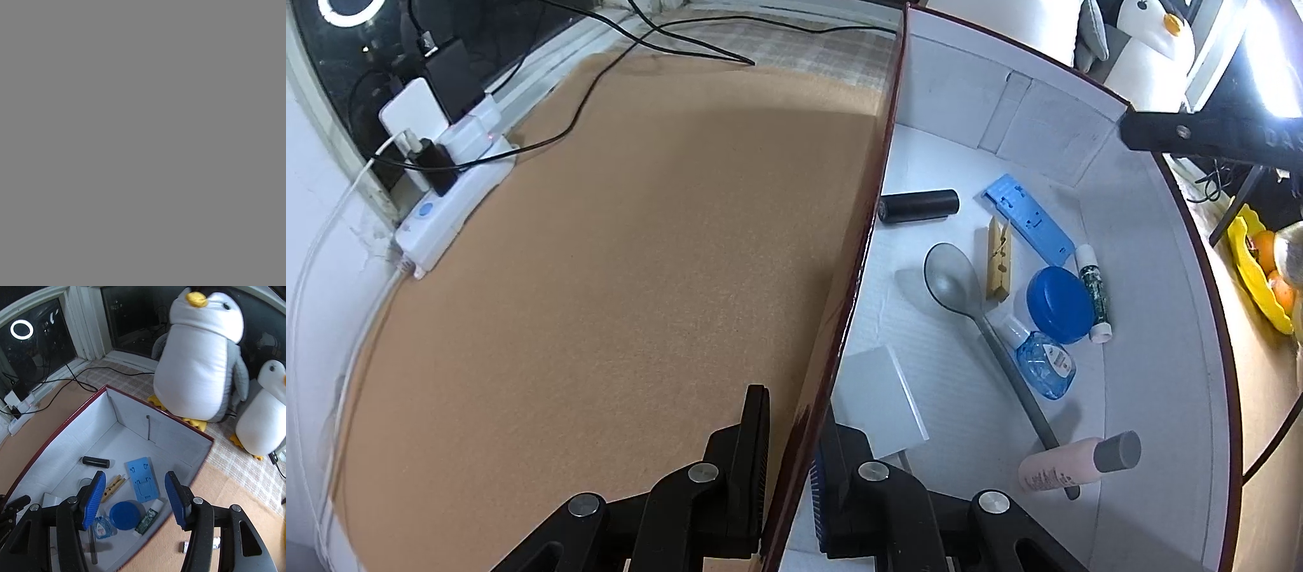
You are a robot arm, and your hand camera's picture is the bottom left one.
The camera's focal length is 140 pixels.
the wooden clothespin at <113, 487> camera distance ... 20.8 cm
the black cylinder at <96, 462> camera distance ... 23.2 cm
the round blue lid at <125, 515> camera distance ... 18.0 cm
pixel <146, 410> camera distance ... 19.6 cm
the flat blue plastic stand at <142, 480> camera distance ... 21.8 cm
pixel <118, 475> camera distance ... 22.2 cm
